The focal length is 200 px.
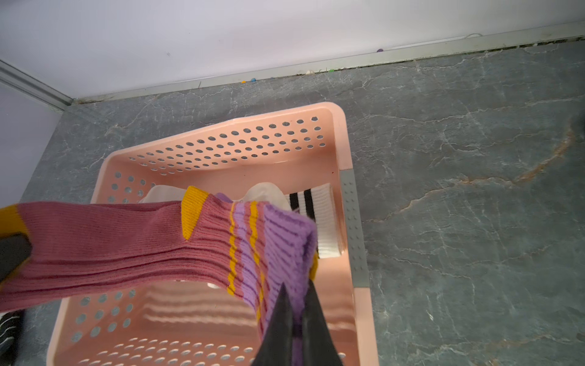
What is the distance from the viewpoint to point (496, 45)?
24.7 cm

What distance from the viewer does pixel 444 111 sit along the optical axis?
0.781 feet

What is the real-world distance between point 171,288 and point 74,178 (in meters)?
0.338

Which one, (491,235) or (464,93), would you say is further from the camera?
(464,93)

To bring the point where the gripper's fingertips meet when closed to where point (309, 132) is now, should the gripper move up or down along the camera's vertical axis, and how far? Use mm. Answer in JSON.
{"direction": "up", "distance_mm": 95}

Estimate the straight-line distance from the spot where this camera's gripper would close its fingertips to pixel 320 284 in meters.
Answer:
0.134

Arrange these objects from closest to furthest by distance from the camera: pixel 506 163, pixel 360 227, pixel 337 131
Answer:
1. pixel 360 227
2. pixel 337 131
3. pixel 506 163

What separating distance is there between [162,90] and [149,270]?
0.365 meters

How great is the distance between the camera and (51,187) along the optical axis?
0.417 m

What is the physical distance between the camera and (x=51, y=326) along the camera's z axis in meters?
0.305

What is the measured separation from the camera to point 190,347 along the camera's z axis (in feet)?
0.695

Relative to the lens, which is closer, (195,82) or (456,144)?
(456,144)

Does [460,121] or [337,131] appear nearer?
[337,131]

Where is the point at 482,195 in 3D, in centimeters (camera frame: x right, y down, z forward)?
(18.7, 1.6, 20.3)

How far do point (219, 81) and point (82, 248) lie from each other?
0.990ft

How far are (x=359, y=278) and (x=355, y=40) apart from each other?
0.285 metres

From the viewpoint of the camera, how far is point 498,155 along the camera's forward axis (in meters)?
0.209

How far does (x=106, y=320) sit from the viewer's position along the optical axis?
226 millimetres

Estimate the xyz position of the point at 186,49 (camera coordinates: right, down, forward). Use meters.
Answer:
(-0.176, -0.197, 0.338)

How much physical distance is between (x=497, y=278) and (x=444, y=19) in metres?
0.269

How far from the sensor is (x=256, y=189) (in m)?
0.250

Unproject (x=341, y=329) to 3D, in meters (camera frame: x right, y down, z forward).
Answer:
(0.046, 0.137, 0.199)

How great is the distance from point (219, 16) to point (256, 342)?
1.238ft

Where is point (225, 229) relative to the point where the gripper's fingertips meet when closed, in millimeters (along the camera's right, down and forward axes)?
(-50, -16, 53)

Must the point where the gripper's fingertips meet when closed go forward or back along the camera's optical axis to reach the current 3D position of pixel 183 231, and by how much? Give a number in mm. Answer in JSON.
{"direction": "forward", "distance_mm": 67}

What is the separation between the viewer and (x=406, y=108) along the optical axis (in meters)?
0.252

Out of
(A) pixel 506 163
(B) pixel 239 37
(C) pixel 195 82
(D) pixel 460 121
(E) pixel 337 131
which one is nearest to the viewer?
(E) pixel 337 131
